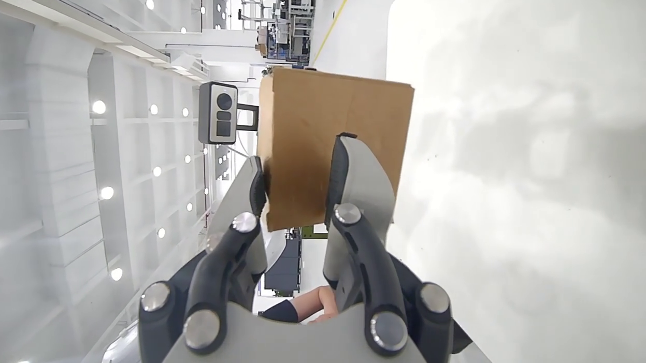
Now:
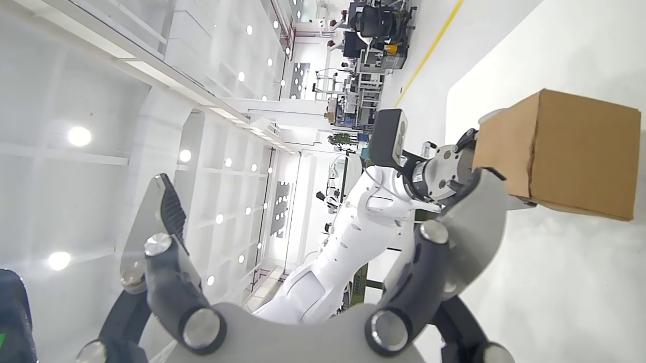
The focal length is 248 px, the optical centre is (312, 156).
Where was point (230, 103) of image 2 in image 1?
[141, 38]
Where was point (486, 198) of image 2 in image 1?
moved
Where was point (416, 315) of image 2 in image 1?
on the gripper
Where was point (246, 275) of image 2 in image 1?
[198, 220]
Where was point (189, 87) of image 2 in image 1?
[84, 21]
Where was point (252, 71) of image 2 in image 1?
out of view
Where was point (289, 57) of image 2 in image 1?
out of view
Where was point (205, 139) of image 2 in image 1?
[119, 85]
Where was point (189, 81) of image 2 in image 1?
[81, 13]
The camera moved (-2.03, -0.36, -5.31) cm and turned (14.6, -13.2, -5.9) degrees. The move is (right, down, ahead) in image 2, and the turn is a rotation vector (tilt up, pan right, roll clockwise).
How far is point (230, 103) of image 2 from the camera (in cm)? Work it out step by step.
Match in image 1: (141, 38)
Lens distortion: too large to triangulate
Depth ≈ 487.0 cm
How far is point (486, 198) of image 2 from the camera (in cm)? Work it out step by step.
Match in image 1: it moved, so can't triangulate
Depth ≈ 8.2 cm
